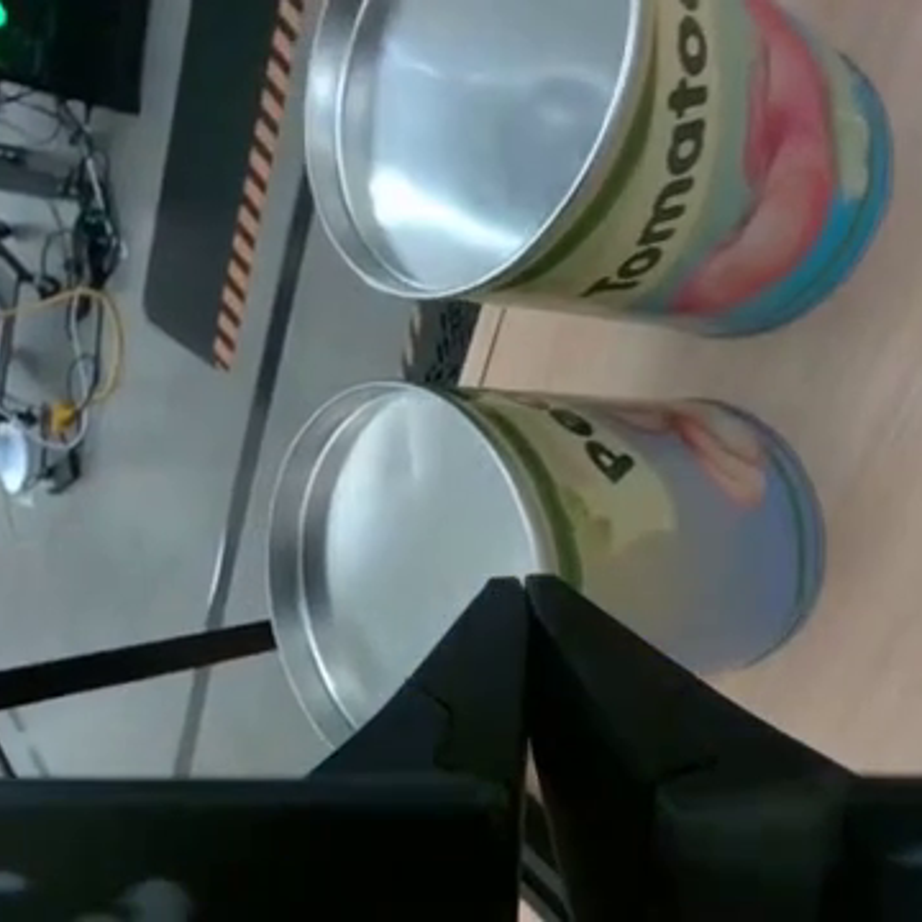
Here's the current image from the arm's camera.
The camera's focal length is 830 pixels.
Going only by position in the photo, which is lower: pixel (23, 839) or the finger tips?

pixel (23, 839)

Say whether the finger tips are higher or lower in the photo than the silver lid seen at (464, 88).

lower

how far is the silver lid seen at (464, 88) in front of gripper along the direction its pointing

4.1 centimeters

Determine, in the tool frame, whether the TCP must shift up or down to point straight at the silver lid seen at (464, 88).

up

